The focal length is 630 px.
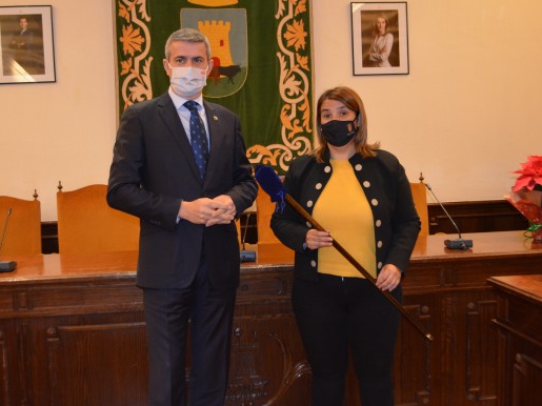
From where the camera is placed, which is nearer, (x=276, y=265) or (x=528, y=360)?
(x=528, y=360)

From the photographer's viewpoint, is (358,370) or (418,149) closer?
(358,370)

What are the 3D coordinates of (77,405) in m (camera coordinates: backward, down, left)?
(-2.47, 0.81, 0.77)

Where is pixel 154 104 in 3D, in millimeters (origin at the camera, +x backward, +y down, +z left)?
(-2015, -317, 377)

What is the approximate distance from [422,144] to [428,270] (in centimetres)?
254

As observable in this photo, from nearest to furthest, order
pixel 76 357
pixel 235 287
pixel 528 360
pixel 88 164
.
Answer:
1. pixel 528 360
2. pixel 235 287
3. pixel 76 357
4. pixel 88 164

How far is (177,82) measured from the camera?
6.62ft

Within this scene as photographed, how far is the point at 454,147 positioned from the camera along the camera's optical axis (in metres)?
5.10

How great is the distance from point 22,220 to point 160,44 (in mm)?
1692

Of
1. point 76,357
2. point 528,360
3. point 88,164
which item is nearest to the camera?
point 528,360

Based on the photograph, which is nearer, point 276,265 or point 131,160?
point 131,160

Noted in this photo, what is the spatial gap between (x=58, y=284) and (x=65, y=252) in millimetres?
1271

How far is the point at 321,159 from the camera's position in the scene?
2202 mm

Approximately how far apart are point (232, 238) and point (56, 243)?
3043mm

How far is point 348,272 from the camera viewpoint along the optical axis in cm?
208

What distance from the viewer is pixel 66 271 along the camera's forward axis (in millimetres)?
2511

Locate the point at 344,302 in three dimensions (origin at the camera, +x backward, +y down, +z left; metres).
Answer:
(-2.10, 0.33, -0.25)

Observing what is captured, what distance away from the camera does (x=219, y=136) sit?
2.05 meters

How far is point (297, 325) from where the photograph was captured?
93.6 inches

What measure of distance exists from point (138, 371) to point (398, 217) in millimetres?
1201

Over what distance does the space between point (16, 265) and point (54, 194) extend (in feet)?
7.04

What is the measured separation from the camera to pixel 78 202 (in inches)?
146

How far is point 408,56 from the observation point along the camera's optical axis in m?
4.99
